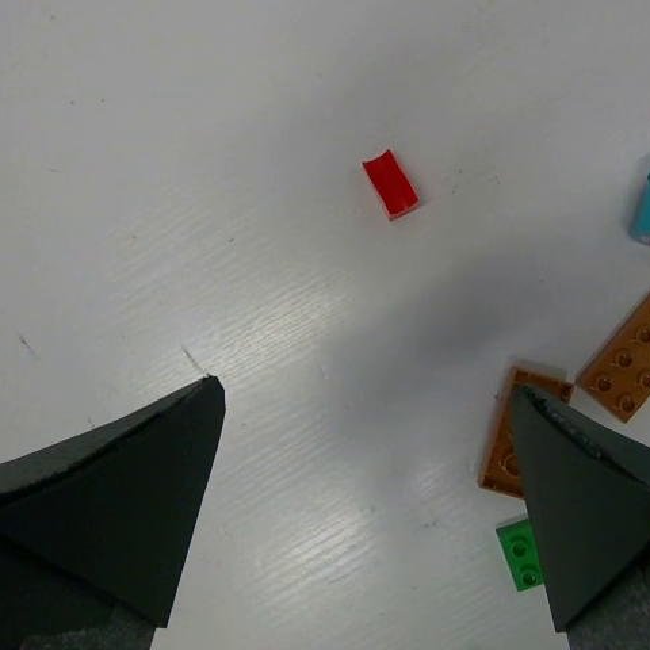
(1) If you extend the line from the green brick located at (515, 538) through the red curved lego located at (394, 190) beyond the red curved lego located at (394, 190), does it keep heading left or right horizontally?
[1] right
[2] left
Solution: [2] left
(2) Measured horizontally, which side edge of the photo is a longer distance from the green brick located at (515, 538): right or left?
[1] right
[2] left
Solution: [2] left
